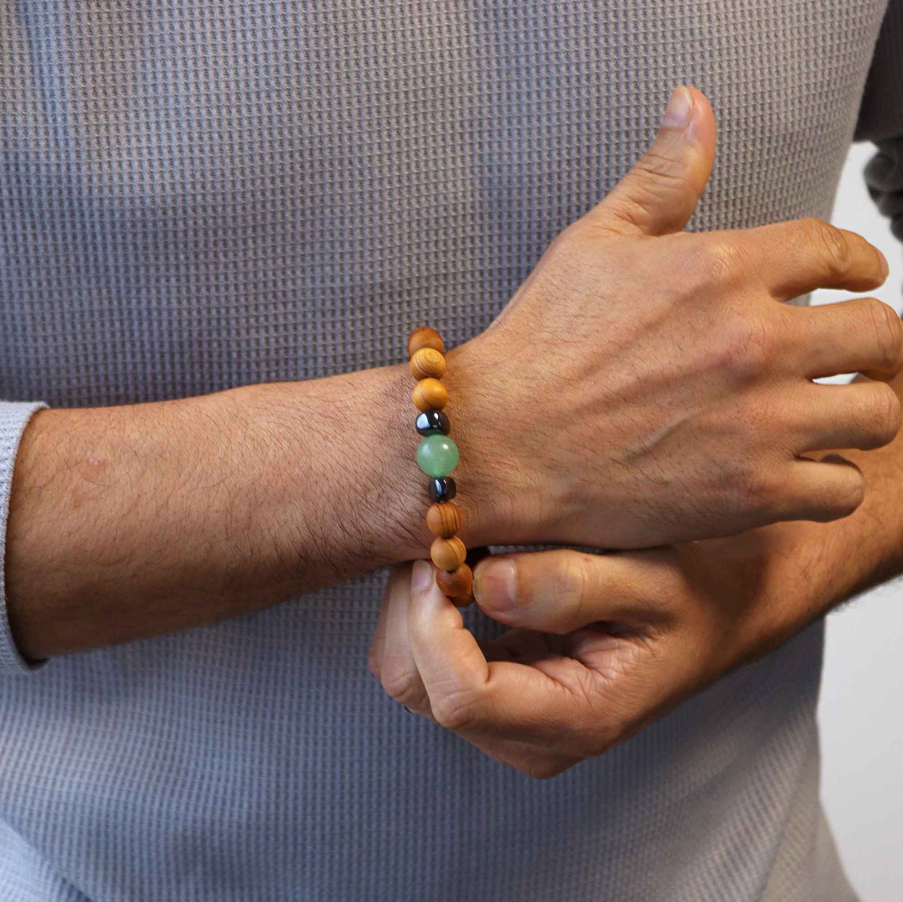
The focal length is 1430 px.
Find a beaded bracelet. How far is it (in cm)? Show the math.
Position in the image: (440, 461)
Opposite edges: (421, 326), (456, 597)
Span in the image = sqrt((456 - 421)^2 + (597 - 326)^2) = 273 px
Physical span ≈ 7.3 cm
Distance = focal length * physical span / span in the image = 1430 * 7.3 / 273 = 38.2 cm
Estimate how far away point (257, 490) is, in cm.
39.5
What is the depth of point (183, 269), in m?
0.429
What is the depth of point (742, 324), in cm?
38.3
